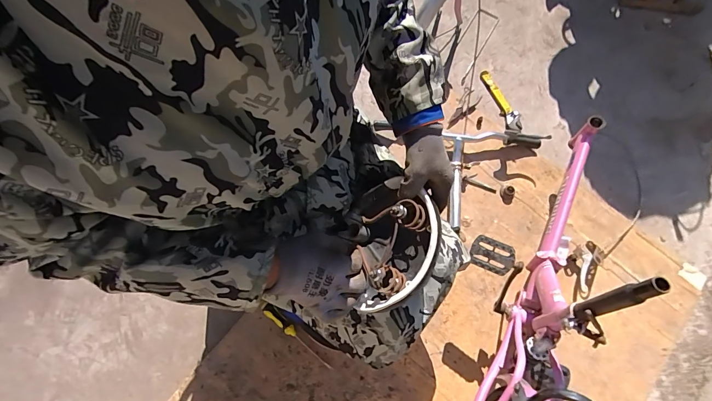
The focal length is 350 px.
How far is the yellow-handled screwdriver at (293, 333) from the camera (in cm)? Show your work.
Opposite edges: (263, 306), (333, 368)
Actual size across the view ≈ 25.3 cm
Size in the image = sqrt((333 - 263)^2 + (368 - 306)^2) = 94 px
Depth = focal length * actual size / size in the image = 350 * 25.3 / 94 = 94.2 cm
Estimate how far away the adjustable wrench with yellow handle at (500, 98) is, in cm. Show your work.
Opposite edges: (486, 70), (518, 133)
Actual size across the view ≈ 23.5 cm
Size in the image = sqrt((518 - 486)^2 + (133 - 70)^2) = 71 px
Depth = focal length * actual size / size in the image = 350 * 23.5 / 71 = 115.8 cm
